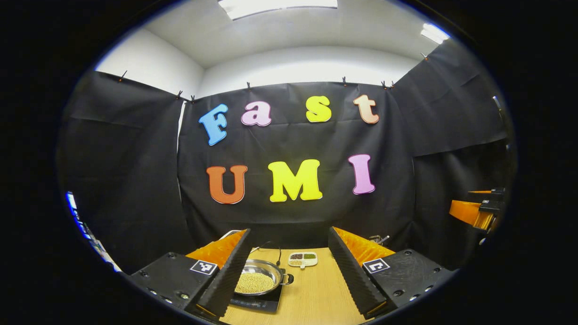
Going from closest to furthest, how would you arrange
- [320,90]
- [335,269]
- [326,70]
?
[335,269], [320,90], [326,70]

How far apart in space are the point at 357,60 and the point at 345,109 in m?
0.893

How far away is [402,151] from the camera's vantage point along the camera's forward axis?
2.857ft

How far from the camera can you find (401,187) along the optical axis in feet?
2.728

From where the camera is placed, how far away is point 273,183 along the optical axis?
0.942 m

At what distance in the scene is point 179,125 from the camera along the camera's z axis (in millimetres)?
1049

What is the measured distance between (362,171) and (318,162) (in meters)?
0.307

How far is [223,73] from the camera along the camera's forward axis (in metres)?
1.427

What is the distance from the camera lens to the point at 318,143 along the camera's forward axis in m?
0.969

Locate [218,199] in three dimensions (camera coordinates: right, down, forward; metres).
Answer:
(-0.494, 0.286, 0.942)

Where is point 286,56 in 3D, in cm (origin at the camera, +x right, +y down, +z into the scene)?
(-4.2, -140.4, 135.0)

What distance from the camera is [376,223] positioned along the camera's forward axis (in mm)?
815

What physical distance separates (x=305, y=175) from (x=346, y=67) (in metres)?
1.285

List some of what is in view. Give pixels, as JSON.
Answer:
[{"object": "wooden table", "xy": [317, 295]}]

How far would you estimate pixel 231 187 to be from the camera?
95.6 cm

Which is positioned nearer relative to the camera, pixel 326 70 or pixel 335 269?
pixel 335 269

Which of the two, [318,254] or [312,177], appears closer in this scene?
[318,254]

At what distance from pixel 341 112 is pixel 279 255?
3.732 feet
